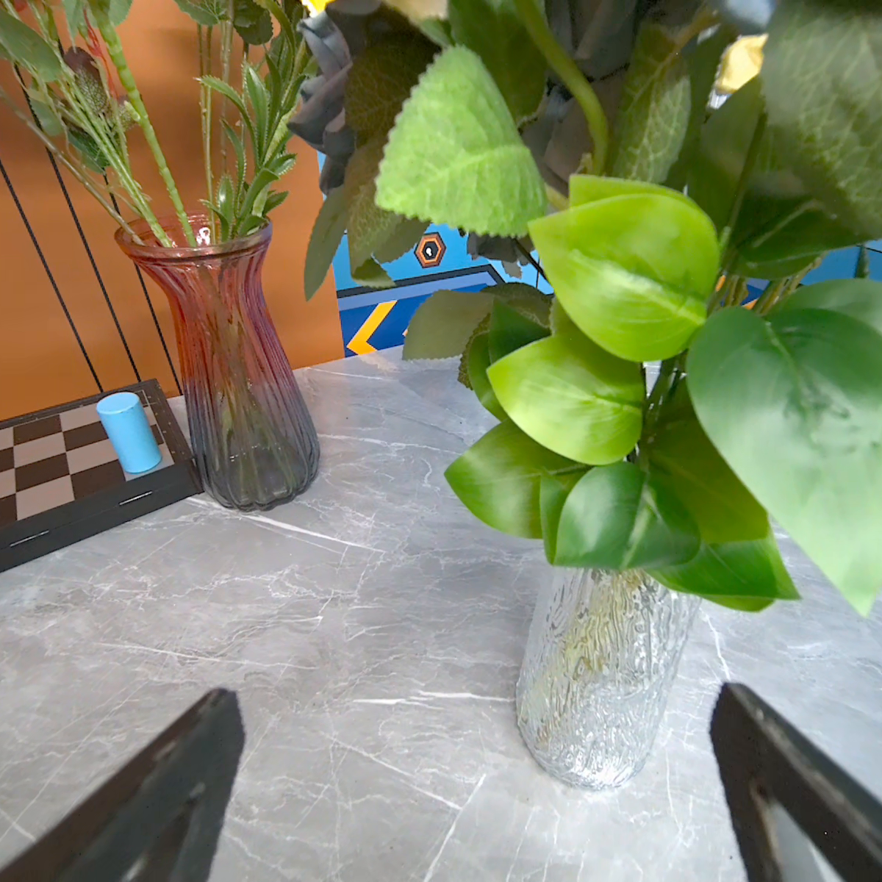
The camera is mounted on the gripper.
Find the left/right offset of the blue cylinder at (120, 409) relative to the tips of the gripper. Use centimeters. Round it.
left 28

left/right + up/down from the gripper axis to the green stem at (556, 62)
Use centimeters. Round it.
right 2 / up 11

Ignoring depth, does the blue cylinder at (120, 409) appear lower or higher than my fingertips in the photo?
higher

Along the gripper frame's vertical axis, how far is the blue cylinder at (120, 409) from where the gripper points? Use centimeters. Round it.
down 7

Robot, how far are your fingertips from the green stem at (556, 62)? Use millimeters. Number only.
128

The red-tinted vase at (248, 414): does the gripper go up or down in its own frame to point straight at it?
down

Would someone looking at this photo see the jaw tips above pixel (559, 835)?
yes

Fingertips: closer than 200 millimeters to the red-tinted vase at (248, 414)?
no

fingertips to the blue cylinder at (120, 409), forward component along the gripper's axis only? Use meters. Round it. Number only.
0.29

